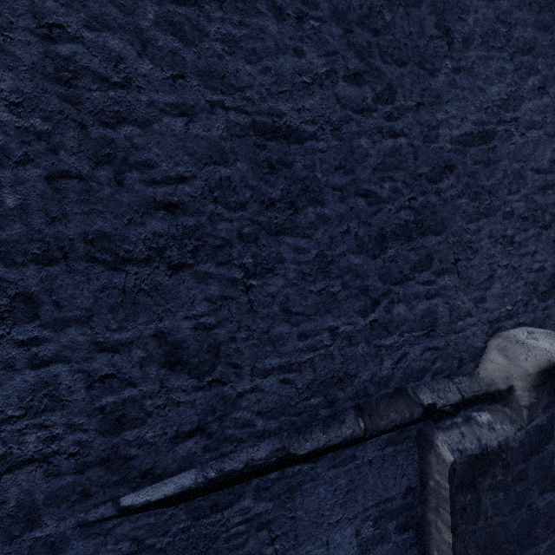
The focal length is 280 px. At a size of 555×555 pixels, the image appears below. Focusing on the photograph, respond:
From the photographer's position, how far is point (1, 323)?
1.44m

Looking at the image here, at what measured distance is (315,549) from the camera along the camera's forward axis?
2.19 meters

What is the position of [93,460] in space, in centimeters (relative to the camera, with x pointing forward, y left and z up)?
(162, 108, -107)

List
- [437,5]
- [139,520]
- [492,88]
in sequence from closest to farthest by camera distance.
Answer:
[139,520] → [437,5] → [492,88]

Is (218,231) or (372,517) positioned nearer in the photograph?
(218,231)

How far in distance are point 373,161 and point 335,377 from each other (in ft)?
5.64

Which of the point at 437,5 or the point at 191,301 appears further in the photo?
the point at 437,5

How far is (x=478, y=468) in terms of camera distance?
2.29 metres

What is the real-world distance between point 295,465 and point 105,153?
2.44 meters

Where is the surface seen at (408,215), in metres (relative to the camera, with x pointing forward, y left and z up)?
(2.31, -1.09, 0.52)

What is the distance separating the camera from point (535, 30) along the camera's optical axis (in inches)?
98.5

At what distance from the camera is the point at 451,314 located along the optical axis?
2.47 metres

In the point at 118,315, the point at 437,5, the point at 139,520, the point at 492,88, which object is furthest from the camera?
the point at 492,88

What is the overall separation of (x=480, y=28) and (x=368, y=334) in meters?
2.77

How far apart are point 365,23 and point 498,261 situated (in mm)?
2283

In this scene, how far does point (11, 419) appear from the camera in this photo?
4.82ft

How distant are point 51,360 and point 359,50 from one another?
290cm

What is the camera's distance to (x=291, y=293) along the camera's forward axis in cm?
200

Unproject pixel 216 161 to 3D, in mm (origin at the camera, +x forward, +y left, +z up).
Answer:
(1772, 390, 739)

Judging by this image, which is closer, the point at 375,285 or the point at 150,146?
the point at 150,146

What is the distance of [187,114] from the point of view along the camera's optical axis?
1701 millimetres

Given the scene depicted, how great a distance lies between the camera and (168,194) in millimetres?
1684

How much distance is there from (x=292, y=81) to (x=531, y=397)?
3.21m
